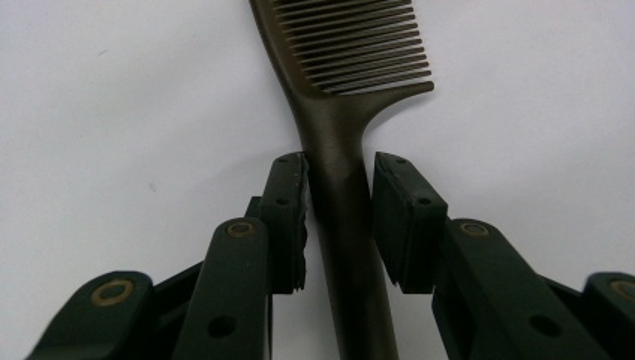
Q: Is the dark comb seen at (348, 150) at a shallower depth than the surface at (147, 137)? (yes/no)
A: Yes.
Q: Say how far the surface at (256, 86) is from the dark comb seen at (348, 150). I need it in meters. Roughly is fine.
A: 0.04 m.
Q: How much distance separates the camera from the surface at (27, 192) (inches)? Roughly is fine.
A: 5 in.
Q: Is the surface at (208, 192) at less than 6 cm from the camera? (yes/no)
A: No.
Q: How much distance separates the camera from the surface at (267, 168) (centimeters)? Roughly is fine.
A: 11 cm.
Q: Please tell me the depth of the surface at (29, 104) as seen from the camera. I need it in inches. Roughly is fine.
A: 5 in.
